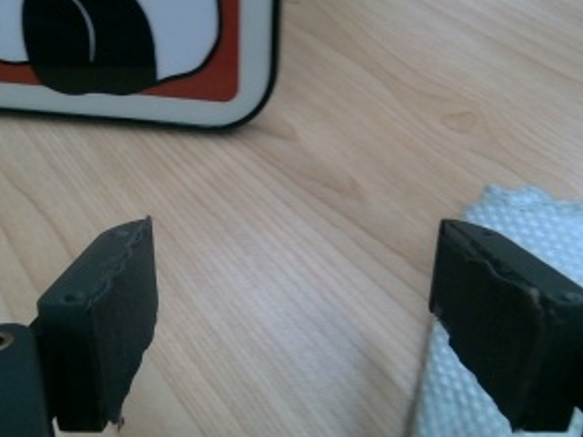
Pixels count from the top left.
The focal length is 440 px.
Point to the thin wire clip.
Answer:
can't see any thin wire clip
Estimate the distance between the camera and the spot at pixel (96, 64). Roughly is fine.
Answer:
about 16 cm
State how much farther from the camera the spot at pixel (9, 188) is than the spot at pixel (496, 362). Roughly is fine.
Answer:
about 8 cm
